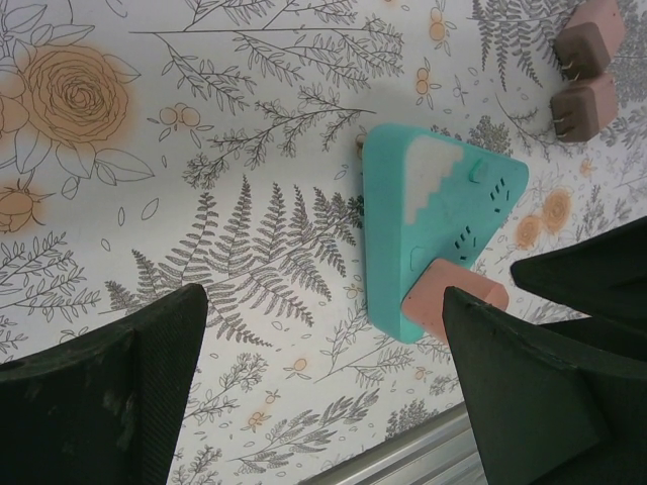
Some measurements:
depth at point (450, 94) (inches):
10.7
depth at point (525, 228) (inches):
13.2
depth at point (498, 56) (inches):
11.3
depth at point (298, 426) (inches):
10.3
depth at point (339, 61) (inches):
9.0
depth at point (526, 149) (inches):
12.5
